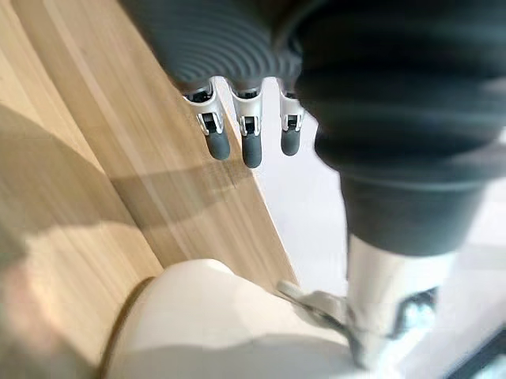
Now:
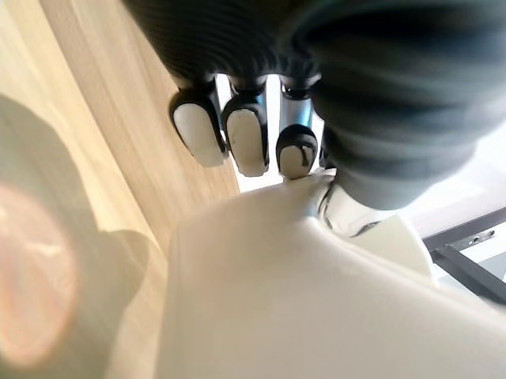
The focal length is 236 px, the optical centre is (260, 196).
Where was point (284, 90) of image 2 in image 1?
on the gripper
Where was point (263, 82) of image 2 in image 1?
on the gripper
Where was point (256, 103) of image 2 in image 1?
moved
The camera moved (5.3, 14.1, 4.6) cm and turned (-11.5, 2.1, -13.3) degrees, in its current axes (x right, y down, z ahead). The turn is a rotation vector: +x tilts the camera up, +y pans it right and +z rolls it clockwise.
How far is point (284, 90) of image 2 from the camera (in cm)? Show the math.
Match in image 1: it moves with the camera, so can't triangulate
Depth ≈ 8.8 cm
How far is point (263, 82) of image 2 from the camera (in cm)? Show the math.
Match in image 1: it moves with the camera, so can't triangulate
Depth ≈ 8.3 cm
